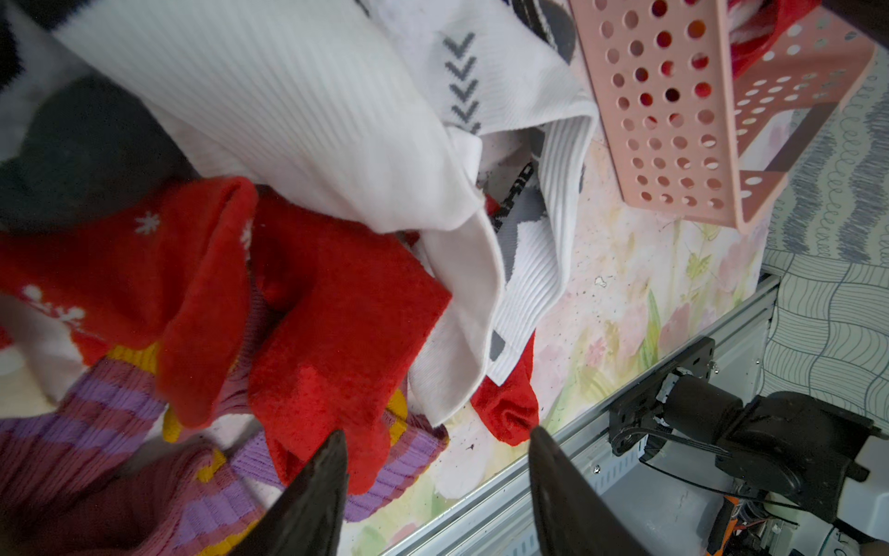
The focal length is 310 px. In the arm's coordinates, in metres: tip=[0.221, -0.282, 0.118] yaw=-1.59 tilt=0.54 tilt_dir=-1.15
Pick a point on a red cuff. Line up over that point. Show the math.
Red cuff: at (336, 336)
Where the gripper would land: (401, 392)
Gap right in the picture ≈ -0.020 m
Gap up in the picture ≈ 0.021 m
Picture right, in the arm's axes = (cos(yaw), sin(yaw)) = (cos(-1.59), sin(-1.59)) = (-0.019, -1.000)
Picture up, in the arm's axes = (-sin(yaw), cos(yaw)) = (1.000, -0.019)
Move = gap right × picture right + gap up × picture up = -0.020 × (-0.019, -1.000) + 0.021 × (1.000, -0.019) = (0.021, 0.020) m
Target = tip + move = (0.221, -0.282) + (0.021, 0.020) = (0.242, -0.262) m
Distance to move = √(0.021² + 0.020²) = 0.029 m
Already lined up (within 0.02 m)? 0.029 ≥ 0.02, so no
